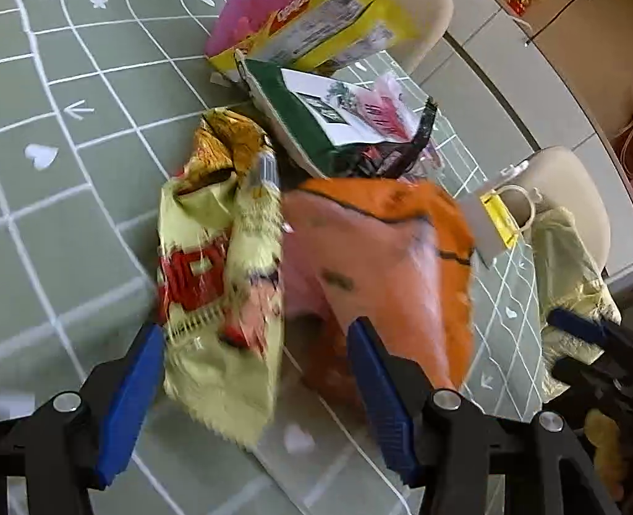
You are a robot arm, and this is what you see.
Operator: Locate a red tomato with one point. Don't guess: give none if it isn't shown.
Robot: none
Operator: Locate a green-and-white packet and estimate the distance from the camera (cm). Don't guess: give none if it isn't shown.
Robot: (307,113), 17.8 centimetres
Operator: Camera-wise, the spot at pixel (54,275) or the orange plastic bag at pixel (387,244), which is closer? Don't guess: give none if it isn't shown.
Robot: spot at pixel (54,275)
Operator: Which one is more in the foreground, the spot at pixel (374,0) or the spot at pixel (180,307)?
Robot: spot at pixel (180,307)
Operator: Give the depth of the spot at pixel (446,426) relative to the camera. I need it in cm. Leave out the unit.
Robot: 7.3
